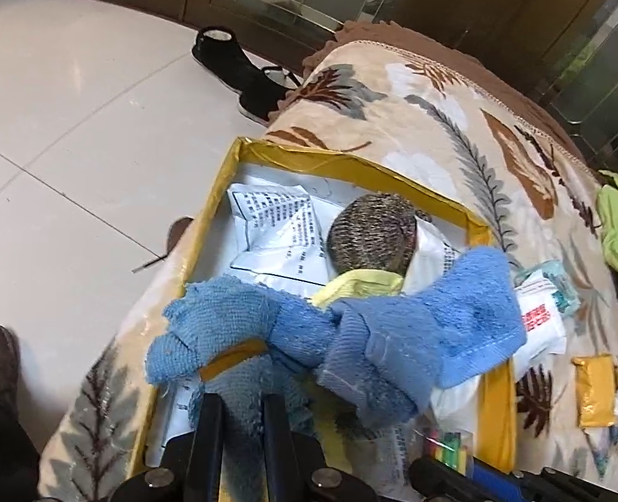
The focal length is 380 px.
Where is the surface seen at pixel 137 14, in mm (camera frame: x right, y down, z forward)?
(-553, -881, 1060)

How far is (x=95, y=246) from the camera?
0.600 meters

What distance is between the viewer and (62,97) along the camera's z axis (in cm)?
75.4

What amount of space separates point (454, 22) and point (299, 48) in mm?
486

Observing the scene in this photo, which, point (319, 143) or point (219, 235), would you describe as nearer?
point (219, 235)

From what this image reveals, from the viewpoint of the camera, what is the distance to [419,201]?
0.242 meters

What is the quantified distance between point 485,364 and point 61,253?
0.660m

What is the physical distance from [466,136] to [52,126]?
0.838 metres

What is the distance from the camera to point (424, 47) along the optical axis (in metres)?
0.500

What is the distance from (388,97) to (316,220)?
23.2 cm

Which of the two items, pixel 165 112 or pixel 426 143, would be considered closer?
pixel 426 143

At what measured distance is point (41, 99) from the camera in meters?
0.728

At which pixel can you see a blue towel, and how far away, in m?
[400,334], 0.149 m

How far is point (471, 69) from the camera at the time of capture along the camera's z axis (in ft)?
1.736

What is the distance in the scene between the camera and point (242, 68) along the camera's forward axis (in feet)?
2.995

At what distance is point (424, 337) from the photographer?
158mm

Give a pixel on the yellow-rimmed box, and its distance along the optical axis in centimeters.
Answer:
[494, 414], 18.8 centimeters

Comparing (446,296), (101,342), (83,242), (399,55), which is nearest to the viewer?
(446,296)

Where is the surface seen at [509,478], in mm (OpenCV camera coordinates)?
(103, 102, 139)
